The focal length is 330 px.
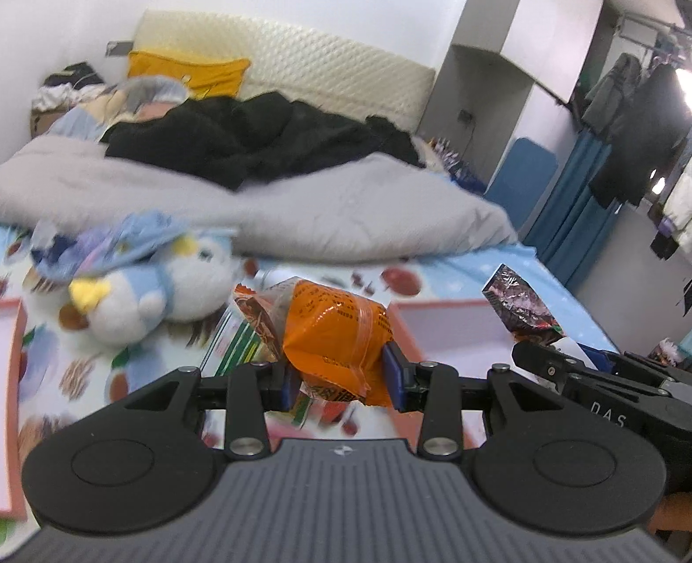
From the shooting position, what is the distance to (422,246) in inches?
29.02

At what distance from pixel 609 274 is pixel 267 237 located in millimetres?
2459

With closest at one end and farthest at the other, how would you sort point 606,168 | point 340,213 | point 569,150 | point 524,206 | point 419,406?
point 419,406
point 340,213
point 606,168
point 524,206
point 569,150

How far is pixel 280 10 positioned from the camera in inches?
53.18

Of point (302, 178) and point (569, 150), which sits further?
point (569, 150)

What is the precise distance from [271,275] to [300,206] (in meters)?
0.199

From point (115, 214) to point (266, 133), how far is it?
441 mm

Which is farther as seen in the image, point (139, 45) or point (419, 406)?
point (139, 45)

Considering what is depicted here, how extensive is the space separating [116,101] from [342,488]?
56.39 inches

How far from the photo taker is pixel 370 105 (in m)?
1.803

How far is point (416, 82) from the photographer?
1.787m

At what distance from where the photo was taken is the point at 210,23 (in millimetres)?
1232

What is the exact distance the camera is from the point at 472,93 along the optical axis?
1.916 metres

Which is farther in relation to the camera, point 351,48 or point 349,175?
point 351,48

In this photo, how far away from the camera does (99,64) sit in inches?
46.52

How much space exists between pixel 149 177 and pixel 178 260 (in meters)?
0.315

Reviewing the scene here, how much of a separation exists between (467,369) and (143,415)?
56.3 centimetres

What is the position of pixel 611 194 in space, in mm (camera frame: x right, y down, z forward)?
(1342, -428, 1211)

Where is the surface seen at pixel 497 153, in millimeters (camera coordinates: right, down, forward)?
(986, -827, 1864)

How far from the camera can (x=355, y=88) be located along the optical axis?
1712 mm

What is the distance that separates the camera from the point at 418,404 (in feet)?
0.350

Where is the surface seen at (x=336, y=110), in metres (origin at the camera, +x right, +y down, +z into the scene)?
(-0.055, -1.008, 1.767)

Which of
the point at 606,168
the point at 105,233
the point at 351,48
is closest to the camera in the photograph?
the point at 105,233
